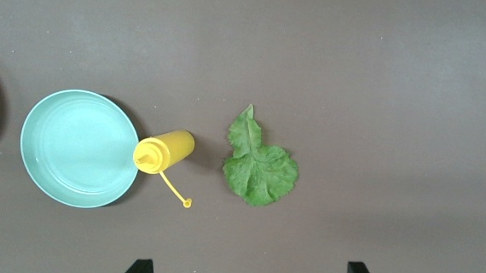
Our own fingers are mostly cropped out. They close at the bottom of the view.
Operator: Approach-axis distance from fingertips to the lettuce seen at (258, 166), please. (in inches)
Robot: 15.6
